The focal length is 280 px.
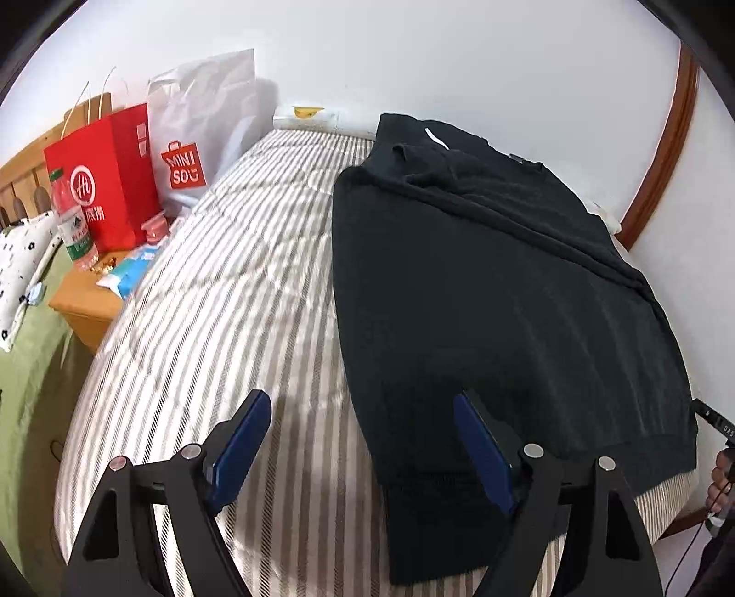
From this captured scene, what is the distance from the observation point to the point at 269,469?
10.9cm

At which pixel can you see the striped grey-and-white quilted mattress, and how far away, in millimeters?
[239,285], 173 millimeters

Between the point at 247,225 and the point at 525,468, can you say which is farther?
the point at 247,225

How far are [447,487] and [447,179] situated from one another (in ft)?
1.01

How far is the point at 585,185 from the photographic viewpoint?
0.49 meters

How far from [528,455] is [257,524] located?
0.11 meters

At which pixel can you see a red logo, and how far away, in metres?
(183, 166), 0.365 metres

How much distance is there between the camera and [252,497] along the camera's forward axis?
0.320 feet

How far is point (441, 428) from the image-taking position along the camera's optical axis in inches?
5.13

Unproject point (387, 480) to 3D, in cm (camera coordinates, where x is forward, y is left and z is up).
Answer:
(11.4, -0.8, -7.7)

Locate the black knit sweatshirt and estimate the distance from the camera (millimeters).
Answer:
[496,294], 197 millimeters

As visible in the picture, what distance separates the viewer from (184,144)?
0.33 meters

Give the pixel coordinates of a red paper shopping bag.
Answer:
(106, 179)

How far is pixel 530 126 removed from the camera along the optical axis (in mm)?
426

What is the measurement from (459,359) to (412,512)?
8.9 centimetres

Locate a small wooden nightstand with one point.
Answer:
(87, 312)

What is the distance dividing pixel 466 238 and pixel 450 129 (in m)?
0.38

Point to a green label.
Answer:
(79, 249)

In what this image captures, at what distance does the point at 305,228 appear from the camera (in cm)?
22.4

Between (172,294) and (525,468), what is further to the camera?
(172,294)

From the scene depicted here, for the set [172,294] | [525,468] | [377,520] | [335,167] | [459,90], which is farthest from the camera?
[459,90]

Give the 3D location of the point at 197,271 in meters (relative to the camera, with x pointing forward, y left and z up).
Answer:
(0.174, 0.125, 0.031)

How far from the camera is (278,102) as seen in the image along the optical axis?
41.9cm
